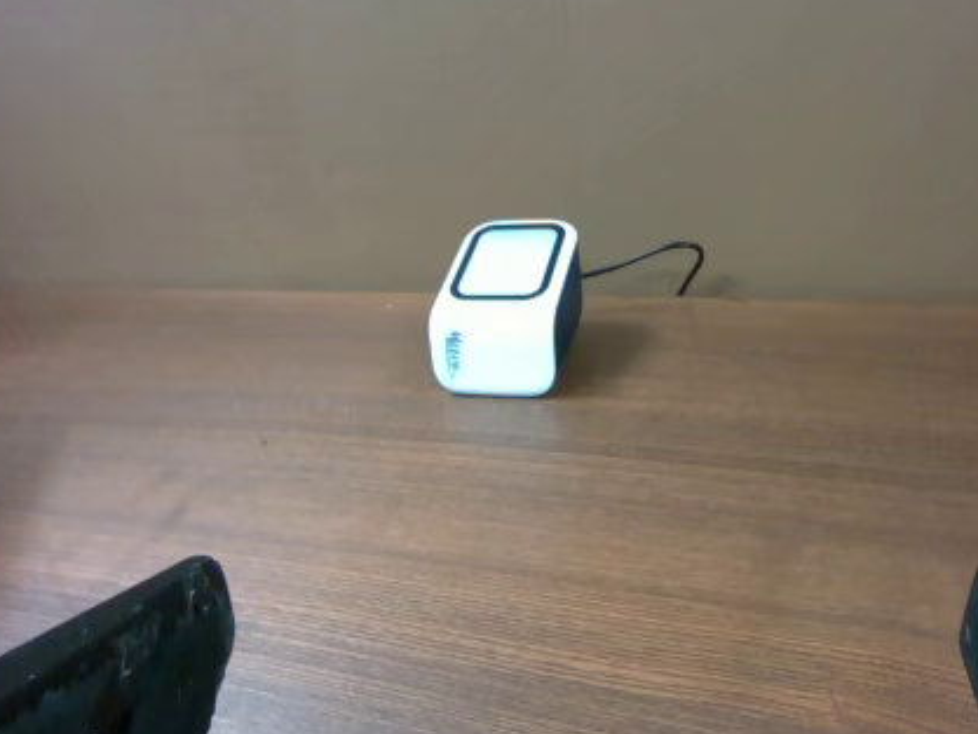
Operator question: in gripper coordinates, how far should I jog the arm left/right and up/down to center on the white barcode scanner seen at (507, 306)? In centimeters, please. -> 6.3 cm left and 13.3 cm down.
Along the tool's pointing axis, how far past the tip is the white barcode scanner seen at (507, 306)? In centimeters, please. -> Approx. 39.3 cm.
